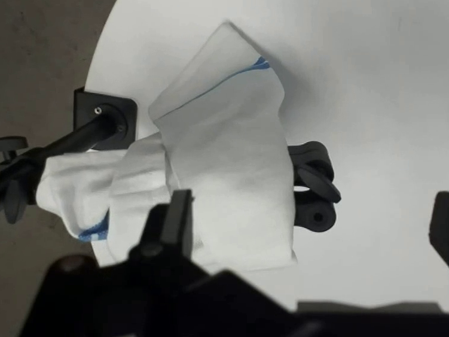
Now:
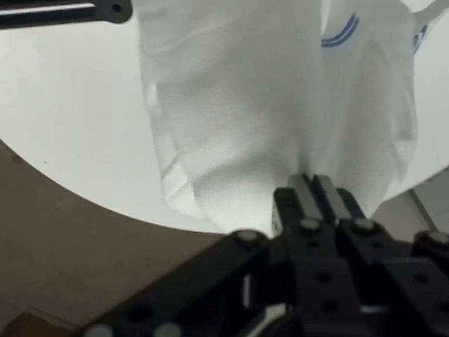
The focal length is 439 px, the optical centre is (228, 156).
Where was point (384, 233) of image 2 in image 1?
on the gripper
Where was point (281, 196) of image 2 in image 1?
on the gripper
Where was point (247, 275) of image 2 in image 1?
on the gripper
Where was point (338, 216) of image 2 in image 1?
on the gripper
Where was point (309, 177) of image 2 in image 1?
on the gripper
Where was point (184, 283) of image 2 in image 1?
on the gripper
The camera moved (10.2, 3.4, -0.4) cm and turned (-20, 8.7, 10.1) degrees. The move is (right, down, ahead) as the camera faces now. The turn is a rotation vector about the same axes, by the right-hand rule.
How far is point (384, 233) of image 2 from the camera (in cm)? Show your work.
Same point in image 1: it moves with the camera, so can't triangulate
Depth ≈ 12.6 cm
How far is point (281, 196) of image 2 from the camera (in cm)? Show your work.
Same point in image 1: it moves with the camera, so can't triangulate
Depth ≈ 16.0 cm
